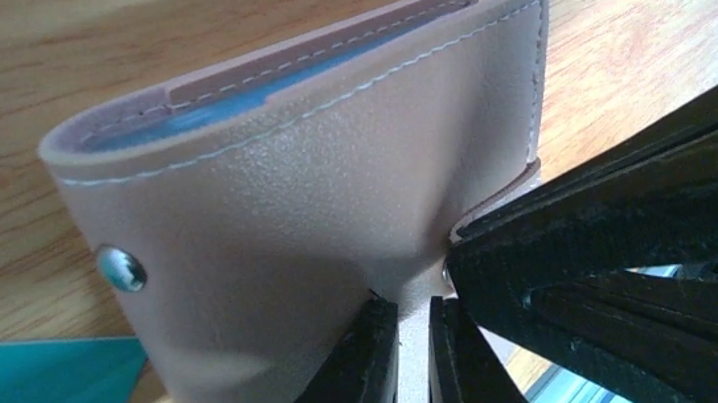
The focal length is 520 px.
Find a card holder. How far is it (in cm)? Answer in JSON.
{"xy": [291, 179], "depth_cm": 6.8}
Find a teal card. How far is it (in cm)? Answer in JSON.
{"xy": [60, 391], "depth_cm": 7.0}
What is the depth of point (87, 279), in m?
0.068
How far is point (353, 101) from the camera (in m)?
0.070
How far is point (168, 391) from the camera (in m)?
0.080
